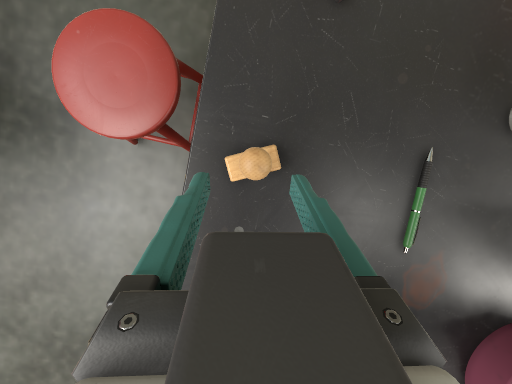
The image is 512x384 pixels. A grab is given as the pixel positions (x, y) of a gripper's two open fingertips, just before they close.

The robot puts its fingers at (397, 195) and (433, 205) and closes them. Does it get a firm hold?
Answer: Yes

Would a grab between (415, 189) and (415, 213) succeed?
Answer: No

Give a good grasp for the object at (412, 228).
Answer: [[404, 199], [426, 203]]

